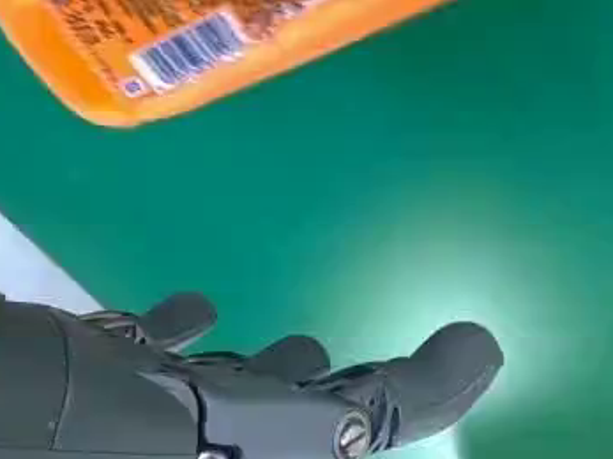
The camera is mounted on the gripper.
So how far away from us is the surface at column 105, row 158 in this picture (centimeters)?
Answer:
roughly 35.5 cm
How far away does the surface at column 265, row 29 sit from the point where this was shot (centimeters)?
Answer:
roughly 20.7 cm
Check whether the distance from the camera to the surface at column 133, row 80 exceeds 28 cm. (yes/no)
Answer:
no
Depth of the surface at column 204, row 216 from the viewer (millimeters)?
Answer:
roughly 386 mm
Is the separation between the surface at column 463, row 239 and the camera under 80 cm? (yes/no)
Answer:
yes
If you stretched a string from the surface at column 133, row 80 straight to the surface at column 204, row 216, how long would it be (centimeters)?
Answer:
roughly 17.3 cm
